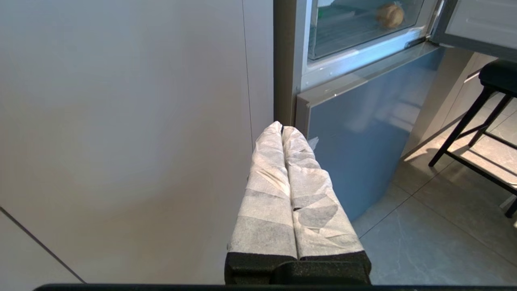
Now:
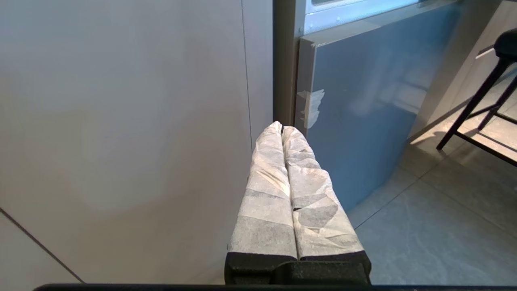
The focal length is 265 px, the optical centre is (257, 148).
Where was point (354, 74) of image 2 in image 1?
[345, 120]
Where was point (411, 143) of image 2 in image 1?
[404, 160]
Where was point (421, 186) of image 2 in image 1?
[412, 204]
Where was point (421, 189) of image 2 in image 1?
[413, 207]
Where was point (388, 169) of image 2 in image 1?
[381, 188]
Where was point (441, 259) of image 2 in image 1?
[429, 275]
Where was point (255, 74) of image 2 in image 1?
[258, 125]
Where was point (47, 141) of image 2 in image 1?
[87, 198]
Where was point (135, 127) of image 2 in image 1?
[156, 179]
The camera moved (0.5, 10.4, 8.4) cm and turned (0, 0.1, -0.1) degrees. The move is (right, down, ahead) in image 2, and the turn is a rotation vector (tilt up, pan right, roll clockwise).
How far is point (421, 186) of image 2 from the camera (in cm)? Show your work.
In image 1: (412, 204)
Lens distortion: small
Without the rotation = (412, 204) rotated by (0, -0.1, 0.1) degrees = (411, 204)
Shift in y = 204 - 186 = 18 px
Pixels from centre = 204 - 148 = 56 px
Depth = (focal length * move down - pixels from centre * move ahead) / shift = (265 * 10.4 - 56 * 8.4) / 18 = (2756 - 470.4) / 18 = 2285.6 / 18 = 127.0 cm
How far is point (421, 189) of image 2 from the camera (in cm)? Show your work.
In image 1: (413, 207)
Lens distortion: small
Without the rotation = (413, 207) rotated by (0, -0.1, 0.1) degrees = (412, 207)
Shift in y = 207 - 189 = 18 px
Pixels from centre = 207 - 148 = 59 px
Depth = (focal length * move down - pixels from centre * move ahead) / shift = (265 * 10.4 - 59 * 8.4) / 18 = (2756 - 495.6) / 18 = 2260.4 / 18 = 125.6 cm
